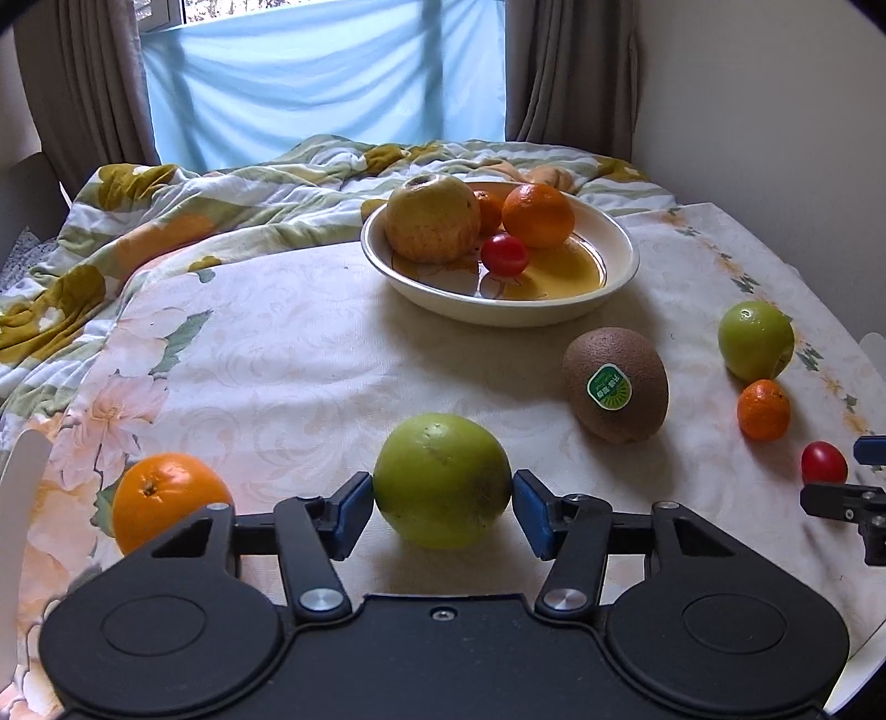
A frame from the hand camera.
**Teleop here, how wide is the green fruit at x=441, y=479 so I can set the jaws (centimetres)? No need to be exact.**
Best guess: 4 centimetres.

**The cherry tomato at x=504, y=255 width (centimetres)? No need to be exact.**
That'd be about 3 centimetres.

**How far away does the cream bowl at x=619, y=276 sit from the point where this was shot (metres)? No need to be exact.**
Approximately 0.23 metres.

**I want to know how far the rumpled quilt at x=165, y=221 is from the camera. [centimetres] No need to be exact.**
It's 66 centimetres away.

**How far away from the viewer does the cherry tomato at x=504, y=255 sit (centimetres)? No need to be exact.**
I'd say 26 centimetres.

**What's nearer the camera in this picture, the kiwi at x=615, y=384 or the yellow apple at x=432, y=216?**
The kiwi is nearer the lens.

